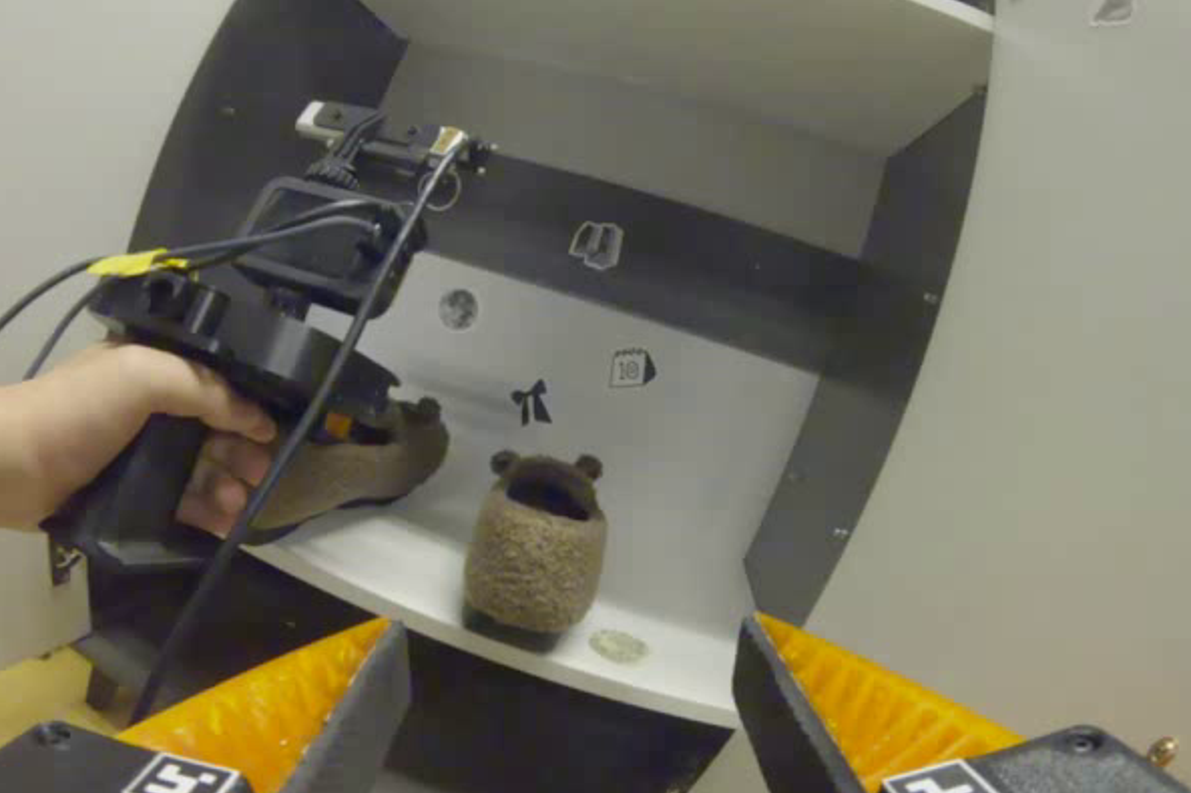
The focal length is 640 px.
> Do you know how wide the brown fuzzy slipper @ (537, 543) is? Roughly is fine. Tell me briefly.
The brown fuzzy slipper @ (537, 543) measures 7 cm across.
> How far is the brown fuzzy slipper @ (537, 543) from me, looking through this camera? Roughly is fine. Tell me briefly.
The z-distance from the camera to the brown fuzzy slipper @ (537, 543) is 31 cm.
